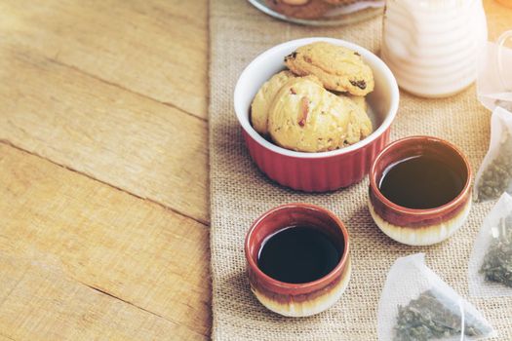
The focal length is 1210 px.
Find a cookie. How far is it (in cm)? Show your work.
Position in the image: (315, 118)
Opposite edges: (269, 110), (371, 129)
Apparent span = sqrt((371 - 269)**2 + (129 - 110)**2) = 104 px
Real span ~ 5.9 cm
Depth = focal length * real span / apparent span = 1210 * 5.9 / 104 = 68.6 cm
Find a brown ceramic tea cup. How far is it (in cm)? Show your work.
Position in the image: (303, 290)
Opposite edges: (294, 204), (300, 316)
Apparent span = sqrt((300 - 294)**2 + (316 - 204)**2) = 112 px
Real span ~ 6.1 cm
Depth = focal length * real span / apparent span = 1210 * 6.1 / 112 = 65.9 cm
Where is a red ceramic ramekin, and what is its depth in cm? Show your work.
Position in the image: (316, 163)
Opposite edges: (236, 112), (388, 139)
Apparent span = sqrt((388 - 236)**2 + (139 - 112)**2) = 154 px
Real span ~ 9.2 cm
Depth = focal length * real span / apparent span = 1210 * 9.2 / 154 = 72.3 cm
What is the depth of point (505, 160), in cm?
71.7
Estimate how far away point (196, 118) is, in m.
0.780
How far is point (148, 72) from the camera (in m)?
0.809
